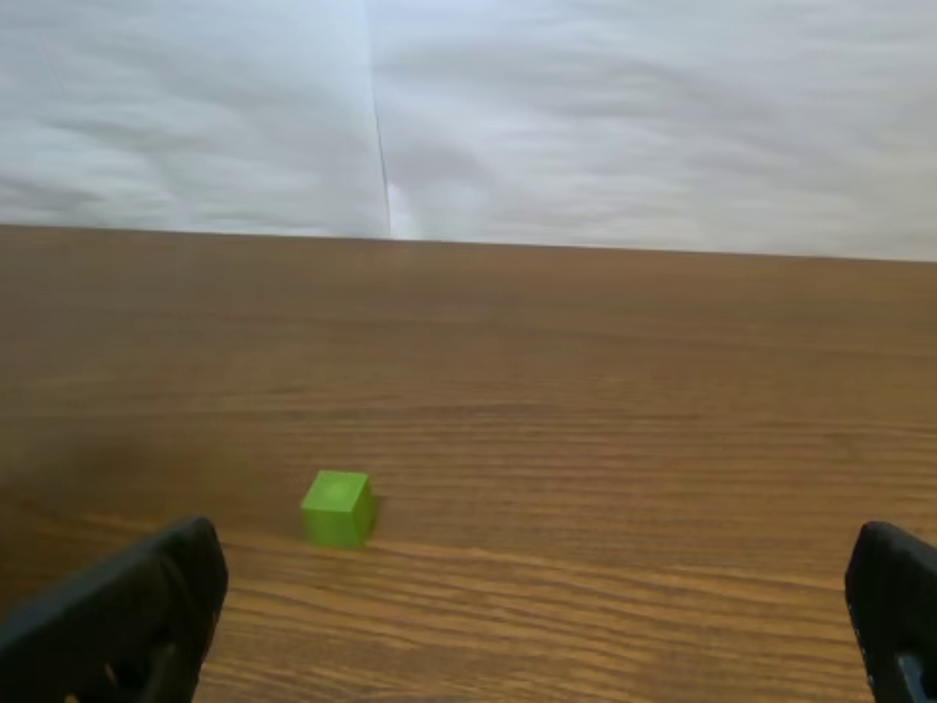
What width must the gripper clear to close on the green cube located at (336, 506)? [inches]
=> 1.4 in.
In this picture, how far from the camera is the green cube located at (336, 506)? [inches]
=> 12.0 in.
Compute the norm of the vector from the green cube located at (336, 506) to the plain white sheet located at (879, 127). [inches]
=> 21.3 in.
